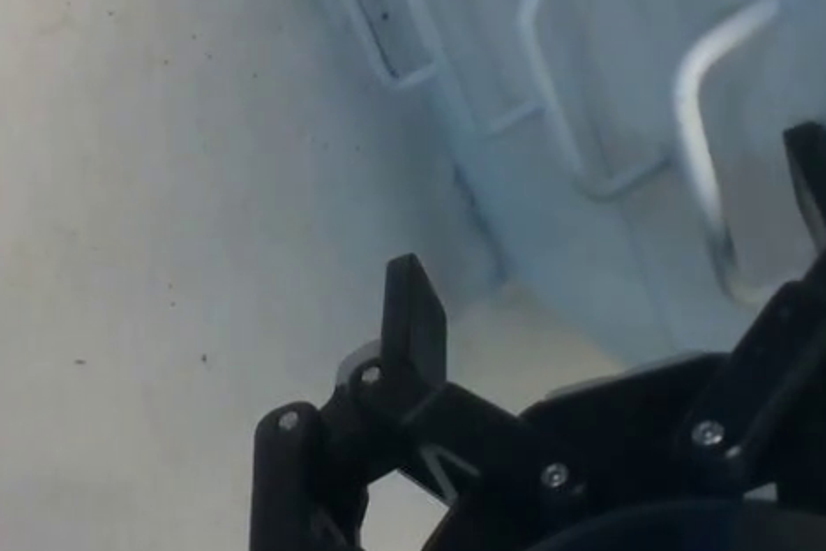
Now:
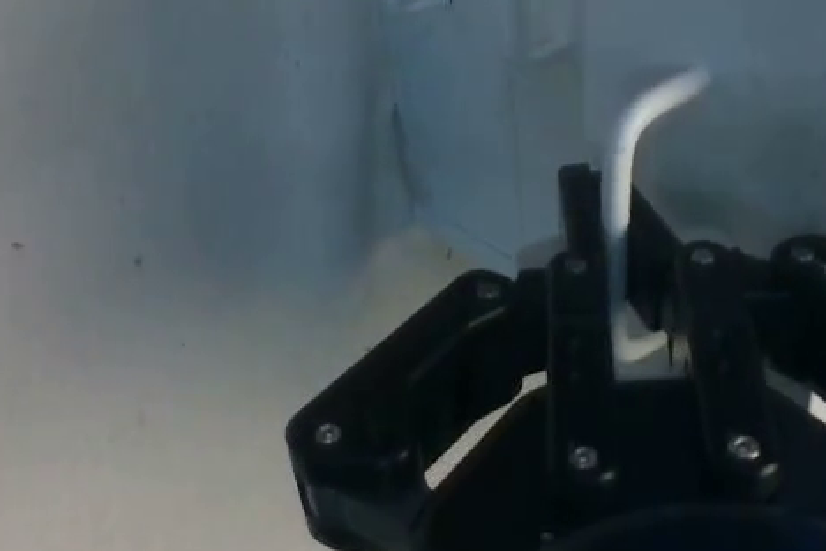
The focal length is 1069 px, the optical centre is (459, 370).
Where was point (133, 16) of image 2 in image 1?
[150, 135]
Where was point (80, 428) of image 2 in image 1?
[184, 518]
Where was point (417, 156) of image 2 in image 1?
[488, 215]
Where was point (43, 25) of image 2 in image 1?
[63, 160]
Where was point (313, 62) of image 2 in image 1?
[351, 142]
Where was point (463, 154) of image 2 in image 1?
[514, 214]
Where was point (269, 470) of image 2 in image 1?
[392, 541]
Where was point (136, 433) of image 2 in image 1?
[242, 518]
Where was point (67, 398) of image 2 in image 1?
[165, 492]
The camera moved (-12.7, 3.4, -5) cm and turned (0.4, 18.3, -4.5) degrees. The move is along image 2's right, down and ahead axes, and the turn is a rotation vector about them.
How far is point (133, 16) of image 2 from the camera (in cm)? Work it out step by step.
Match in image 1: (150, 135)
Lens distortion: small
With the camera's turn undone = (150, 135) rotated by (-0.4, -18.3, 4.5) degrees = (-248, 64)
Parallax in x = -248 - 133 = -381 px
Pixels from centre = -248 - 459 = -707 px
Depth = (focal length × move right - pixels from centre × move ahead) / parallax = (1069 × (-12.7) - (-707) × (-5)) / (-381) = (-13576.3 - 3535) / (-381) = -17111.3 / (-381) = 44.9 cm
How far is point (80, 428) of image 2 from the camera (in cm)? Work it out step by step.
Match in image 1: (184, 518)
Lens distortion: small
With the camera's turn undone = (184, 518) rotated by (-0.4, -18.3, 4.5) degrees = (-242, 509)
Parallax in x = -242 - 80 = -322 px
Pixels from centre = -242 - 459 = -701 px
Depth = (focal length × move right - pixels from centre × move ahead) / parallax = (1069 × (-12.7) - (-701) × (-5)) / (-322) = (-13576.3 - 3505) / (-322) = -17081.3 / (-322) = 53.0 cm
